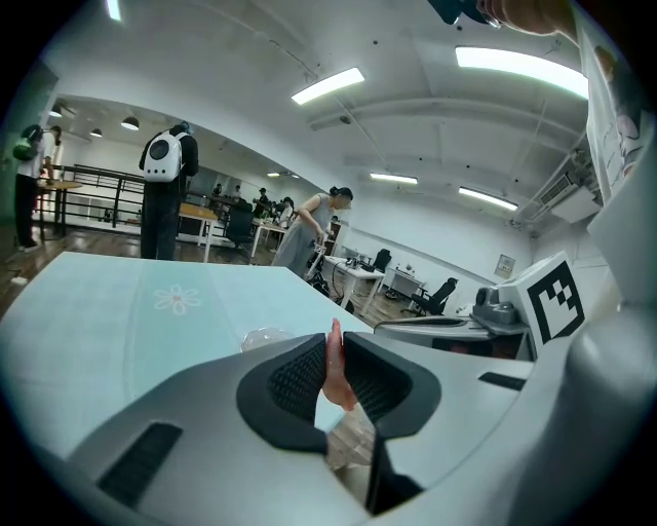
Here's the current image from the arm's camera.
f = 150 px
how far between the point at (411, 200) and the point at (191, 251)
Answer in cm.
Roughly 533.9 centimeters in a straight line.

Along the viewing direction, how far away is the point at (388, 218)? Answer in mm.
Roughly 4503 millimeters.

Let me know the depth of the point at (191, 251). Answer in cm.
Approximately 201.6 centimeters.

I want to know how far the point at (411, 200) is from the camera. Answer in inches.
162.4 inches or so.

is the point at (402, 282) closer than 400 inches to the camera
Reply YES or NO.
YES

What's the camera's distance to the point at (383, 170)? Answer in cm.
369.8 centimeters, roughly.

